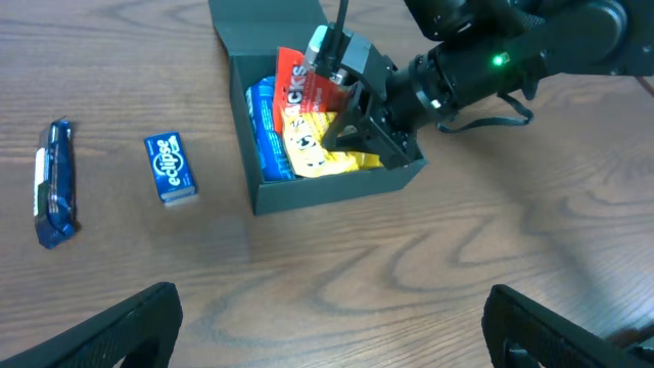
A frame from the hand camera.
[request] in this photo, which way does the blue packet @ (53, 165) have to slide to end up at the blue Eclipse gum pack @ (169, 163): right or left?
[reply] right
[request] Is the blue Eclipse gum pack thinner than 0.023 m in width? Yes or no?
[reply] no
